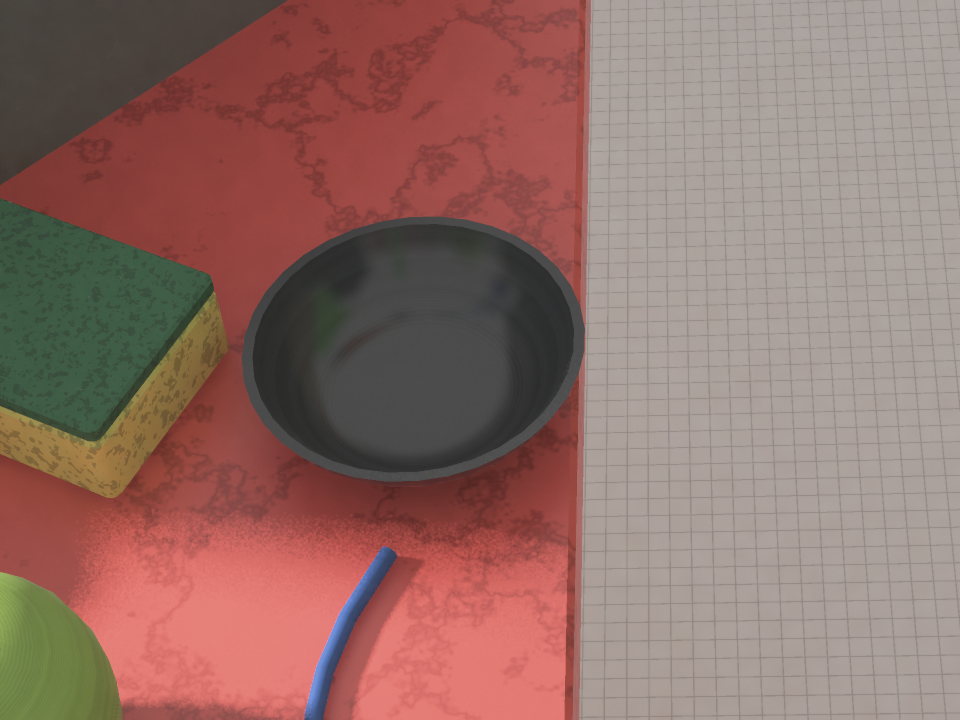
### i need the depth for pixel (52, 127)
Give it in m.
0.786 meters

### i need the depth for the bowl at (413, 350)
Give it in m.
0.721 meters

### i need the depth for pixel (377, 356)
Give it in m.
0.721 meters

